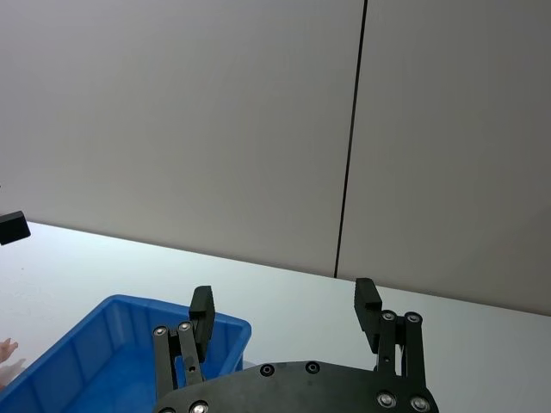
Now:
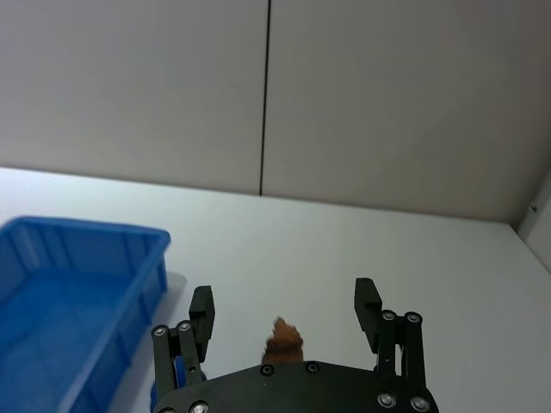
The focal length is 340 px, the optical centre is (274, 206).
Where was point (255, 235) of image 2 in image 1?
[332, 324]
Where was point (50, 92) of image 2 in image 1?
[148, 172]
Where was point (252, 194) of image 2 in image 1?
[327, 276]
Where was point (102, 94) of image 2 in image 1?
[193, 175]
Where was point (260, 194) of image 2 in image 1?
[335, 275]
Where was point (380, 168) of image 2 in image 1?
[471, 258]
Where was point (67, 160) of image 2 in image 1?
[154, 231]
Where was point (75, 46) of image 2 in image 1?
[174, 135]
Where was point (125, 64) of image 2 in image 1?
[215, 150]
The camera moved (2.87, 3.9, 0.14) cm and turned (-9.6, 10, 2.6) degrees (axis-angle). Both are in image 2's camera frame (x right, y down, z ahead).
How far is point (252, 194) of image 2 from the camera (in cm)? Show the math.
In image 1: (327, 276)
Lens distortion: small
With the camera's turn undone = (327, 276) rotated by (9.6, -10, -2.6) degrees = (268, 216)
Disparity in y = 216 − 194 = 22 px
Pixels from centre = 216 − 206 = 10 px
Depth = (focal length × move down − pixels from centre × move ahead) / disparity = (340 × 3.9 − 10 × 0.14) / 22 = (1326 − 1.4) / 22 = 1324.6 / 22 = 60.2 cm
